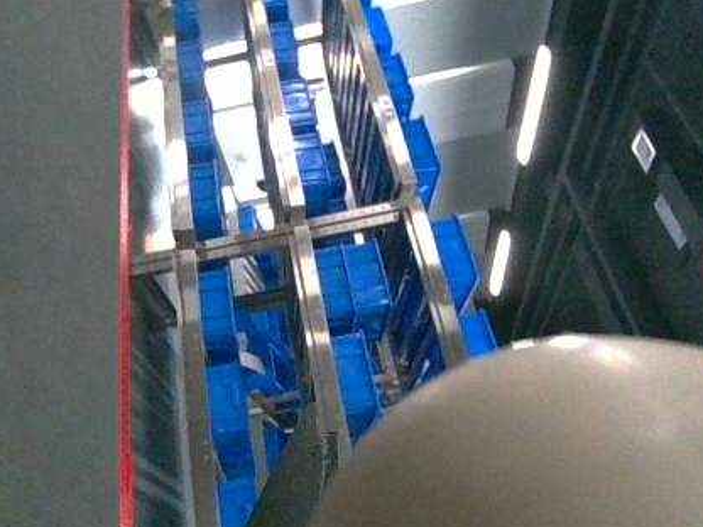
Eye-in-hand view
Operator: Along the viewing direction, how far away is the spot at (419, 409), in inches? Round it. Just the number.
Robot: 4
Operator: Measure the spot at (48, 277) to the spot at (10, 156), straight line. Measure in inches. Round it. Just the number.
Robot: 4
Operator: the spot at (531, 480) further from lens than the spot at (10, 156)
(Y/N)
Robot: N
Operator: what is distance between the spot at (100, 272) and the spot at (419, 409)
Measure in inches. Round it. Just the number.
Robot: 23
